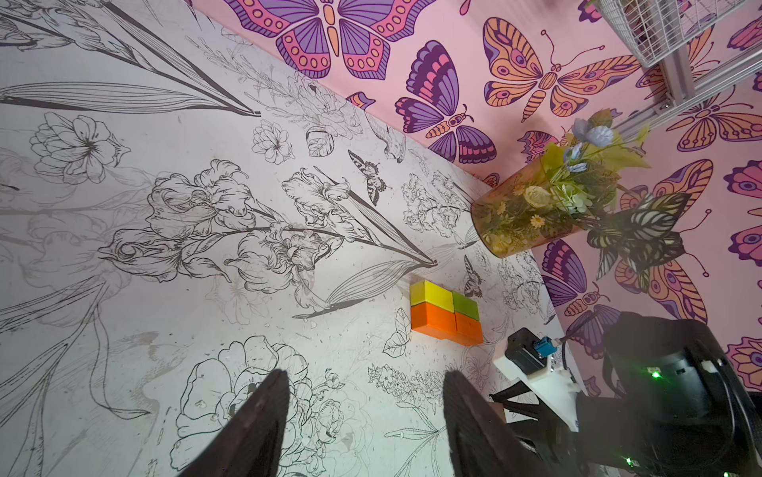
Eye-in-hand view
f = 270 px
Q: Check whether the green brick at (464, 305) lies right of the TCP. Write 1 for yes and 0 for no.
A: 1
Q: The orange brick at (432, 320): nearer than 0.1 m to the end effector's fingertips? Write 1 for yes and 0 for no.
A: 0
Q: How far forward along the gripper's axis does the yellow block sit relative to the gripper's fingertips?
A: About 0.230 m along the axis.
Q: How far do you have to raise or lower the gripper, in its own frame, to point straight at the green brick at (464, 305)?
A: You'd move 0.188 m down.
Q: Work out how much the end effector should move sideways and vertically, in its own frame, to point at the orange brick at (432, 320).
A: Move 0.084 m right and 0.165 m down.
